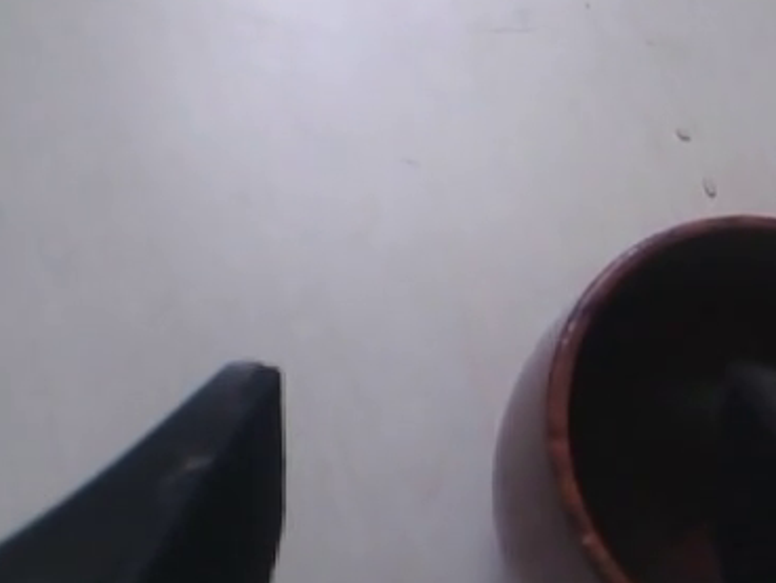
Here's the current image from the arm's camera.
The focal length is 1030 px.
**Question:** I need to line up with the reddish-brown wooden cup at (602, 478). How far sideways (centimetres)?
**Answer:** I'd say 1.9 cm right.

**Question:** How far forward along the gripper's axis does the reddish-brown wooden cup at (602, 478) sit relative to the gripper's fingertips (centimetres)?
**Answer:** The reddish-brown wooden cup at (602, 478) is 6.4 cm ahead.

